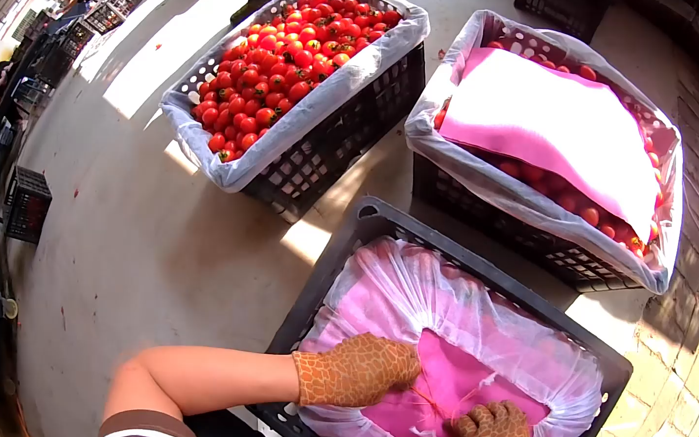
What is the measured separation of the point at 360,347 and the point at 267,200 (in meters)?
0.355

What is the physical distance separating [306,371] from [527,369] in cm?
25.3

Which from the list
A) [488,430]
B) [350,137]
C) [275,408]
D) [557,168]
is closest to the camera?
[488,430]

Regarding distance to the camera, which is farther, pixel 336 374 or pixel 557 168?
pixel 557 168

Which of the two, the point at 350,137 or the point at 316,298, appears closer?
the point at 316,298

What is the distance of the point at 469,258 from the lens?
0.335 m

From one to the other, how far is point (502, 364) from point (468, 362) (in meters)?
0.042

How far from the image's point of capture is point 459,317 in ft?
1.037

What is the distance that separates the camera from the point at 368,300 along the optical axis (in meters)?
0.364

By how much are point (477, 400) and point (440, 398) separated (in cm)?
4.9

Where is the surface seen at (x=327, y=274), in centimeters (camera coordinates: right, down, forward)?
(-2.8, 6.9, 37.1)

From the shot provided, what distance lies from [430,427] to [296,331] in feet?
0.701

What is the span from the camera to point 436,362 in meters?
0.309

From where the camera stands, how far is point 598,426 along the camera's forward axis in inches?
9.16

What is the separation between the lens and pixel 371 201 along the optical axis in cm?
37.5

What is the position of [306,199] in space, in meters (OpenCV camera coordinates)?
(-0.098, -0.043, 0.681)

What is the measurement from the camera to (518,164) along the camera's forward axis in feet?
1.150

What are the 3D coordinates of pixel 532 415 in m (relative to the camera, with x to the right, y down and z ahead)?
(0.220, 0.227, 0.252)

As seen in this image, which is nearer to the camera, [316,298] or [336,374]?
[336,374]

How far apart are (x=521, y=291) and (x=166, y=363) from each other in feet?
1.291

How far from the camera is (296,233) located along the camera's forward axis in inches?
26.92

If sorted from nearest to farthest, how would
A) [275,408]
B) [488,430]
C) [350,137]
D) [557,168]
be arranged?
[488,430]
[557,168]
[275,408]
[350,137]

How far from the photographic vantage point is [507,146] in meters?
0.344
